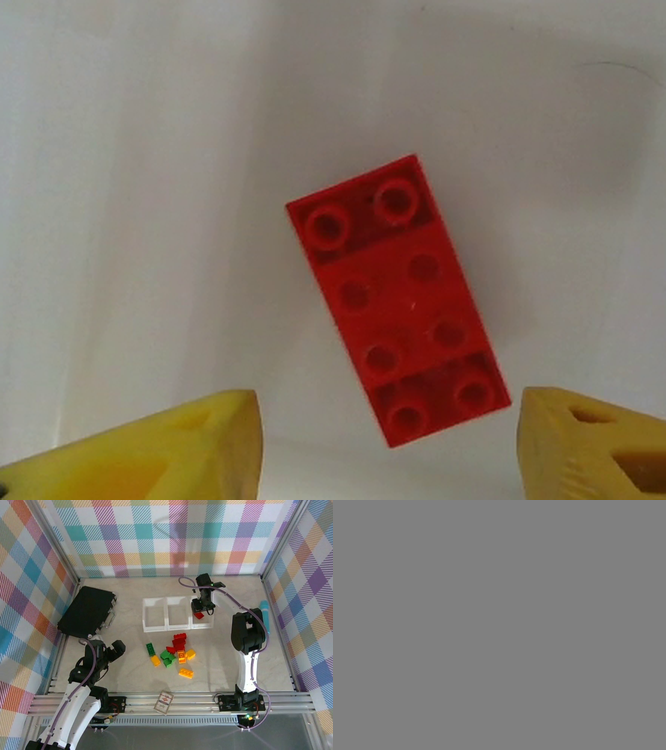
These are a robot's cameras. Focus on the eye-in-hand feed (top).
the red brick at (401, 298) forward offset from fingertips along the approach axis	4.2 centimeters
